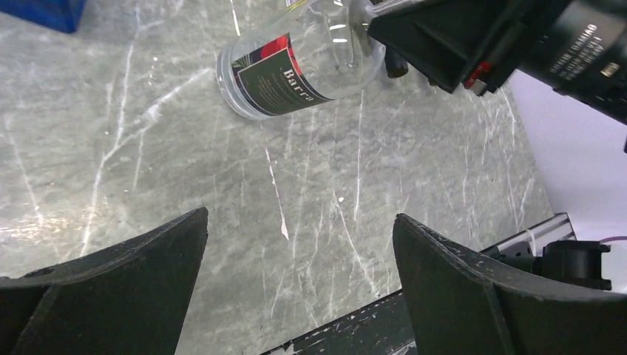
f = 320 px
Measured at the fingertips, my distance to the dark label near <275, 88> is 17.1 cm.
